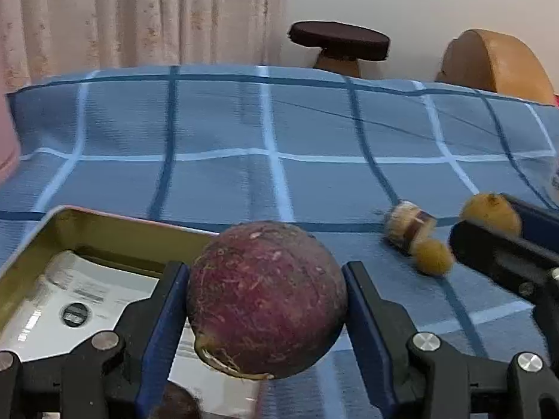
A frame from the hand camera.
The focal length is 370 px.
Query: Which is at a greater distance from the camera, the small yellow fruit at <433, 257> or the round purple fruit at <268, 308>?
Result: small yellow fruit
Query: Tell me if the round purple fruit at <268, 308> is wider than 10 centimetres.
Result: No
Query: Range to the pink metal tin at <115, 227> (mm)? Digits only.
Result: 213
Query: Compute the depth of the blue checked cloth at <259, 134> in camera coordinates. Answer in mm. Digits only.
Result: 386
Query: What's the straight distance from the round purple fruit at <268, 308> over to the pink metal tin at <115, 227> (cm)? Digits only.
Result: 15.4
